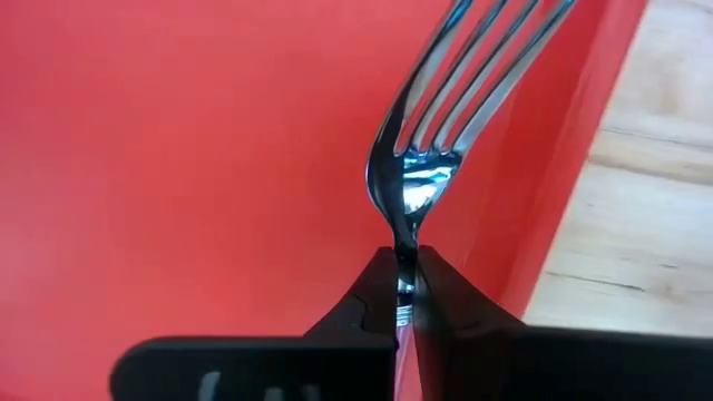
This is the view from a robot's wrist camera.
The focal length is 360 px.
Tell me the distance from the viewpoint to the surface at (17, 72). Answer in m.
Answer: It's roughly 0.145 m from the lens.
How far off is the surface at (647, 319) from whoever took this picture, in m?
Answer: 0.139 m from the camera.
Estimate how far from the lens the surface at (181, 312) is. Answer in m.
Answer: It's 0.174 m away.
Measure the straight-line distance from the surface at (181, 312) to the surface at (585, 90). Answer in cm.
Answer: Estimated: 19.1 cm.
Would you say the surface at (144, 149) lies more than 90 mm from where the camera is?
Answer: yes
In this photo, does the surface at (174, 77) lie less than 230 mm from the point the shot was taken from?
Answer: yes
